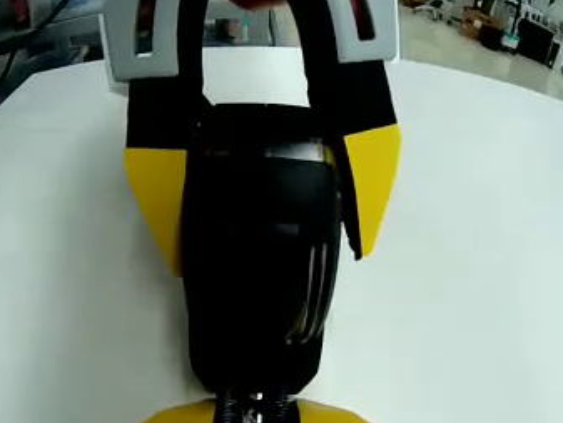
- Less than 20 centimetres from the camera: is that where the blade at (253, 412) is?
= yes
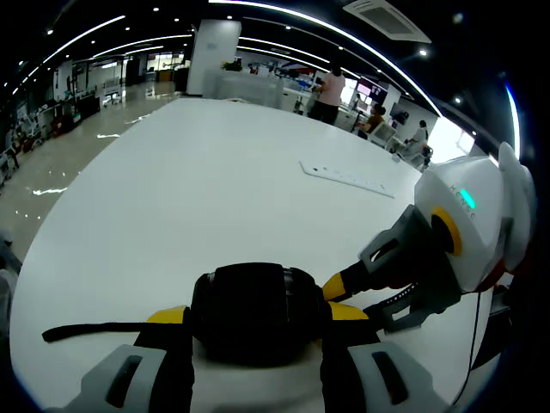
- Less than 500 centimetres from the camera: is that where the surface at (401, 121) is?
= yes
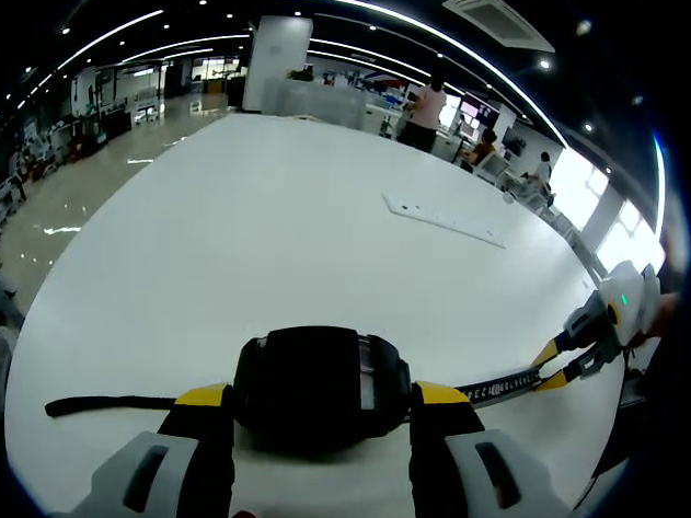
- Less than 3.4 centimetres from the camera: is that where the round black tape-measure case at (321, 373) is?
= no
